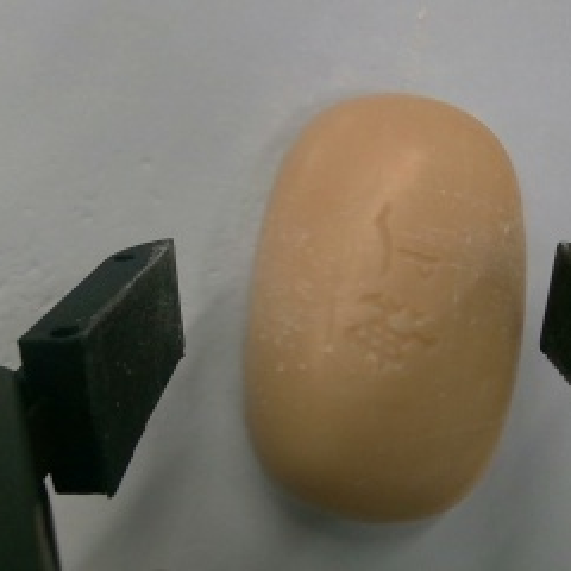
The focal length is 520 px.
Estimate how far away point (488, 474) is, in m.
0.123
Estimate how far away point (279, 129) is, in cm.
13.2
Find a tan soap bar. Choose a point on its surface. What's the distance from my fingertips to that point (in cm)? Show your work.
Where the fingertips would meet: at (353, 263), depth ~ 10.8 cm
Tan soap bar: at (388, 293), depth ~ 10.1 cm
Forward = object depth - fingertip depth = 10.1 - 10.8 = -0.7 cm
Right of the fingertips ~ 0.7 cm
Down from the fingertips ~ 0.6 cm
Distance = sqrt(forward**2 + right**2 + down**2) = sqrt((-0.7)**2 + 0.7**2 + 0.6**2) = 1.2 cm
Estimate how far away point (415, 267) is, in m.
0.102
